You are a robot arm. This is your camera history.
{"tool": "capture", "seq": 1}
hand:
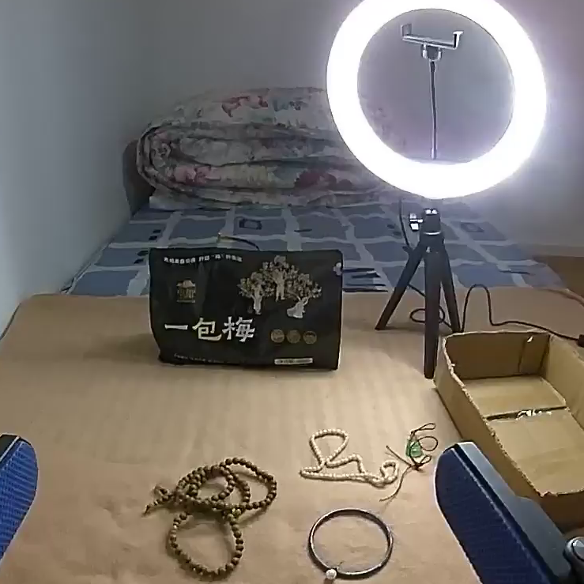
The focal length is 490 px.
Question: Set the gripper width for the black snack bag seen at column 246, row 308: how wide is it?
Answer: Close to 0.143 meters.

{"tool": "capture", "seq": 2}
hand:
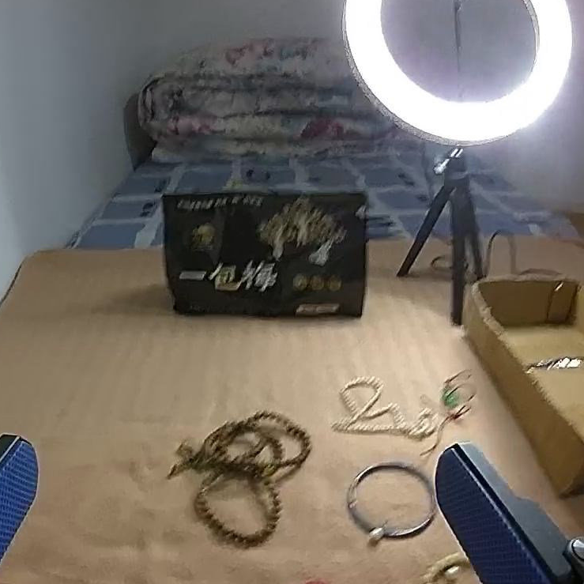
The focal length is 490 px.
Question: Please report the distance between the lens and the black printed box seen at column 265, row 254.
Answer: Roughly 0.549 meters.

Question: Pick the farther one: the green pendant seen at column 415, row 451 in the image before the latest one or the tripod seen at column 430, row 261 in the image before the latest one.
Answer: That's the tripod.

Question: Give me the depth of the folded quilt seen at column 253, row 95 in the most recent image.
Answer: Approximately 1.186 meters.

